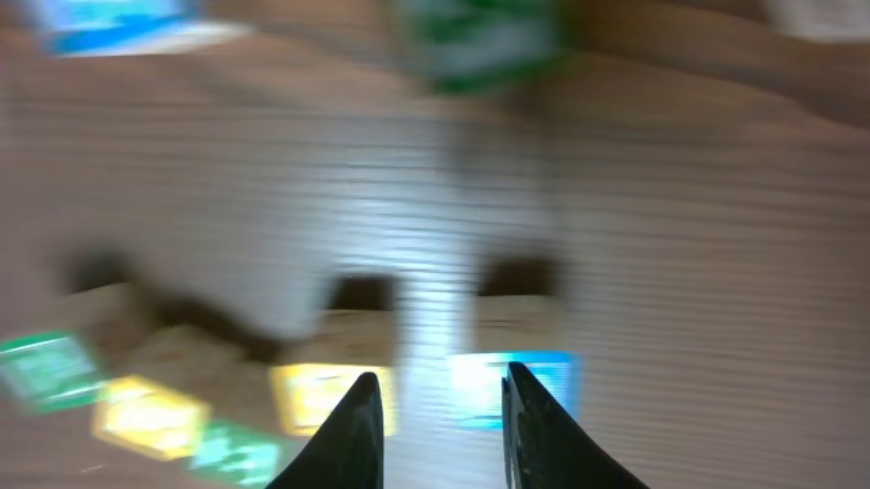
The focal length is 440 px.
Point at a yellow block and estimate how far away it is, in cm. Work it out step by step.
Location: (150, 419)
Opposite edges: (99, 401), (201, 435)
Span in pixels = √((201 − 99)² + (435 − 401)²) = 108 px
Physical span ≈ 3.6 cm
Depth = focal length × physical span / span in pixels = 440 × 3.6 / 108 = 14.7 cm
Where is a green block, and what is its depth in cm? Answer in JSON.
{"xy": [49, 371], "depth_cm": 14.6}
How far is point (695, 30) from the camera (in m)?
0.117
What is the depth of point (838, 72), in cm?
11.8
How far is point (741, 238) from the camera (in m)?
0.138
